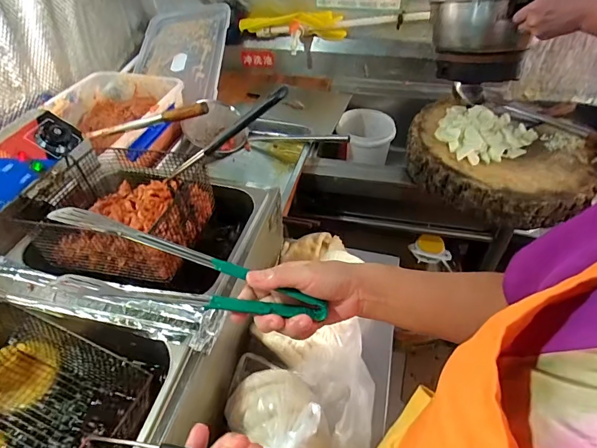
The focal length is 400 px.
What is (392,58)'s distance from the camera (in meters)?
1.412

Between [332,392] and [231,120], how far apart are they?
803mm

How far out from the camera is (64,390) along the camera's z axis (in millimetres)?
509

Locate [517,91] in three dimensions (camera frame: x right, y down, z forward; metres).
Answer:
(0.808, -0.489, 1.487)

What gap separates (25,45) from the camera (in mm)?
966

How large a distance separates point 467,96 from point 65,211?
3.608ft

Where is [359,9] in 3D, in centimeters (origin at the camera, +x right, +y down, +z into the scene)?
(20.2, -71.1, 133.7)

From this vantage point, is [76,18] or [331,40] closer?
[76,18]

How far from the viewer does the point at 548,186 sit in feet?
2.889

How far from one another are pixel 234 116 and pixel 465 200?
64.6 centimetres

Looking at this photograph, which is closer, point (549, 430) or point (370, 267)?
point (549, 430)

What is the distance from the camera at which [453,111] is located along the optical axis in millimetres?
1079

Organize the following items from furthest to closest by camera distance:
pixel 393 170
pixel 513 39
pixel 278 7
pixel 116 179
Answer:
pixel 278 7 > pixel 393 170 > pixel 513 39 > pixel 116 179

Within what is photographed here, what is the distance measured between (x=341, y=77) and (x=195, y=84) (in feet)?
1.787

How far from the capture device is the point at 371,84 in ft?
4.750

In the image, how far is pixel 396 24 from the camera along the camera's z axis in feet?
4.441

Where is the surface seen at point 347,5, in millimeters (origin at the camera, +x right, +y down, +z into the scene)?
(163, -724, 1333)

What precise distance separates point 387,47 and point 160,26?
30.91 inches

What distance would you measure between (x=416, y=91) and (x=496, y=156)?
565mm

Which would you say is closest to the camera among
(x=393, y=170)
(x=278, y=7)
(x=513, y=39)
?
(x=513, y=39)

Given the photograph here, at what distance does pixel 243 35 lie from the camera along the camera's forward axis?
137.7 cm

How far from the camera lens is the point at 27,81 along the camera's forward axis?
985 millimetres

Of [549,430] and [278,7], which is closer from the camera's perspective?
[549,430]
